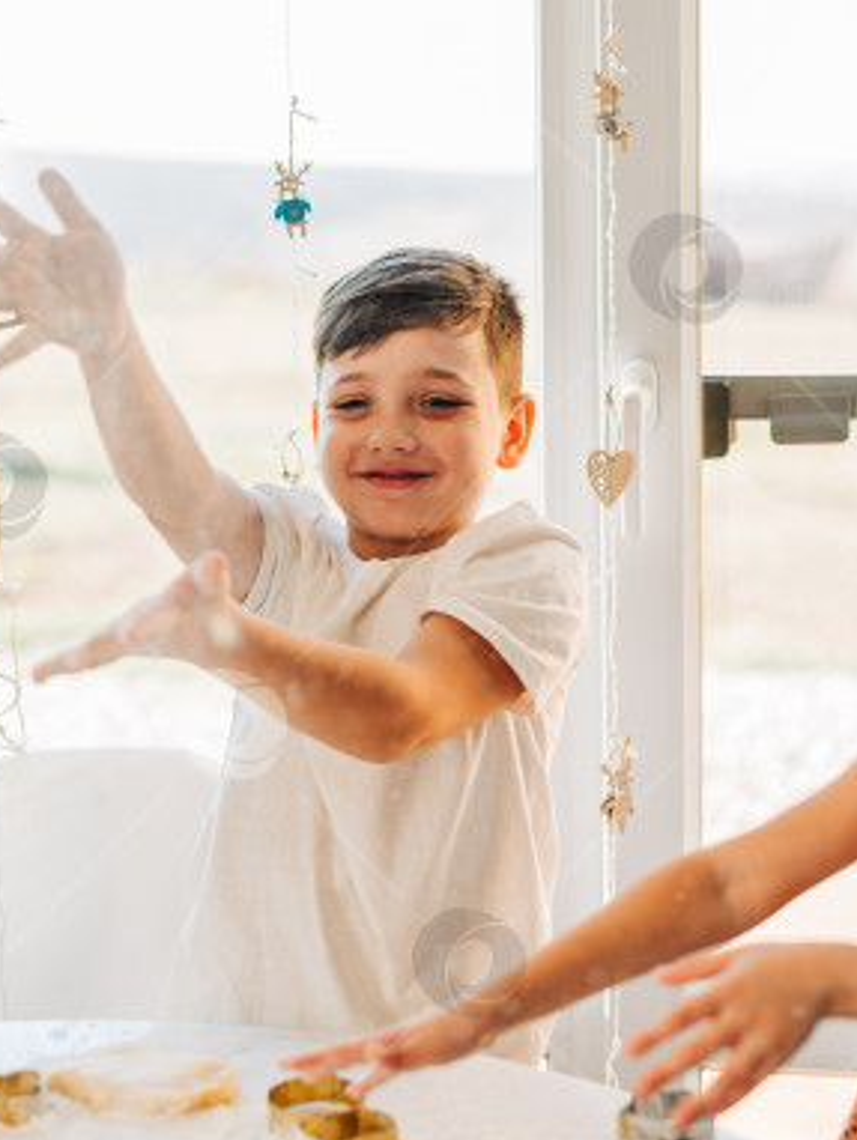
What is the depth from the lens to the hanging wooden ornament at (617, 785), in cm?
138.9
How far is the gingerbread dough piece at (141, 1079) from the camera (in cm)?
106.1
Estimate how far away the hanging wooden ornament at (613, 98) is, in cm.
135.9
